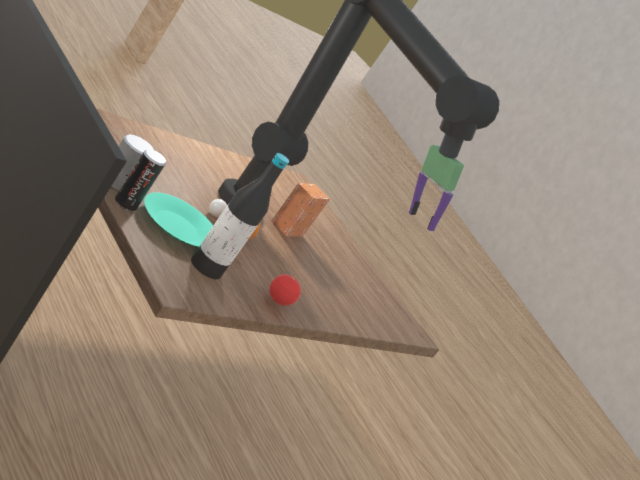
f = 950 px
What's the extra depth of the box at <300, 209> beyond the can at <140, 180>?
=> 0.41 meters
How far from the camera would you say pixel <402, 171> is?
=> 6.14 meters
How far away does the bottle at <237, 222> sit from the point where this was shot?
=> 1.94 meters
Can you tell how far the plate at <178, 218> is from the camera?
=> 2.13 meters
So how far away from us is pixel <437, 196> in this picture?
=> 6.16 meters
